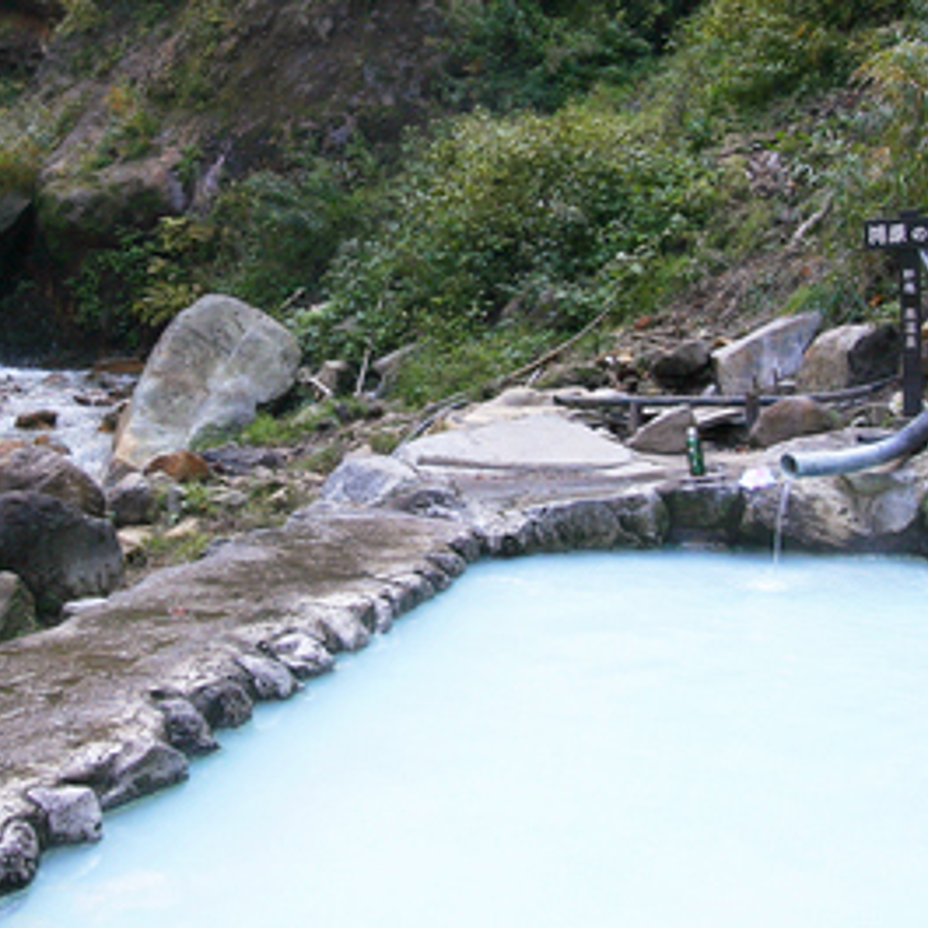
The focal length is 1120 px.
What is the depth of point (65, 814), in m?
2.178
